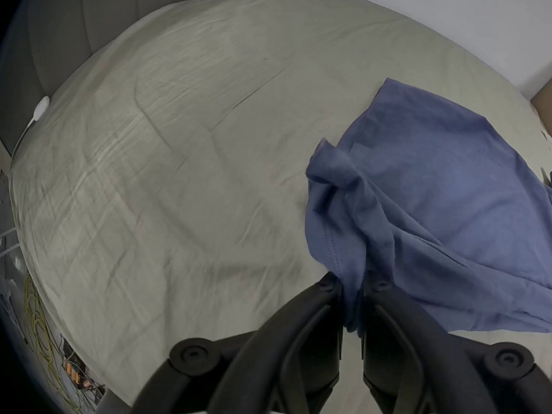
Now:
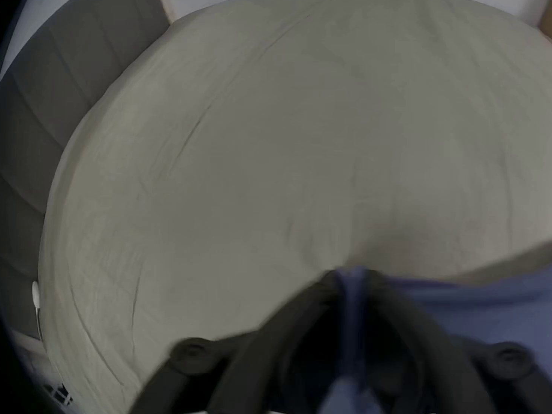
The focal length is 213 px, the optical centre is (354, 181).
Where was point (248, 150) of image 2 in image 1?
[346, 70]
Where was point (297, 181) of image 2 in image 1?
[369, 89]
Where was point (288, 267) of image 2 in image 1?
[361, 110]
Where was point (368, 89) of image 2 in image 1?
[404, 75]
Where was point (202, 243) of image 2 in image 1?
[317, 88]
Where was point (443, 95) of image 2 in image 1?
[438, 93]
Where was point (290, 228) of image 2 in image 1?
[364, 100]
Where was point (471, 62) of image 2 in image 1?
[461, 90]
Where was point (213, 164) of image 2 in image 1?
[326, 67]
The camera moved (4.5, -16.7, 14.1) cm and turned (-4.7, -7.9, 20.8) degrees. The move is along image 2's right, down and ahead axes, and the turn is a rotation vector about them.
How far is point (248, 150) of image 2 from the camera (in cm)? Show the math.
In image 1: (346, 70)
Lens distortion: too large to triangulate
Estimated depth ≈ 15.2 cm
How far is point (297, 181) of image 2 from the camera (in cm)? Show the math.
In image 1: (369, 89)
Lens distortion: too large to triangulate
Estimated depth ≈ 14.0 cm
